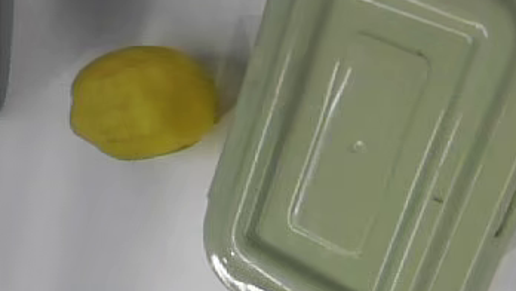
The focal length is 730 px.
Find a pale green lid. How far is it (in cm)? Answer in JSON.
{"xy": [404, 103], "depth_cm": 23.2}
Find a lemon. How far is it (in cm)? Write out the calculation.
Position in the image: (143, 100)
Edges: (73, 103), (217, 103)
Apparent size = 217 − 73 = 144 px
Real size ≈ 6.0 cm
Depth = focal length × real size / apparent size = 730 × 6.0 / 144 = 30.4 cm
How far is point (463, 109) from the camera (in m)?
0.223
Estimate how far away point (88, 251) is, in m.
0.383
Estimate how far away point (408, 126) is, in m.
0.232
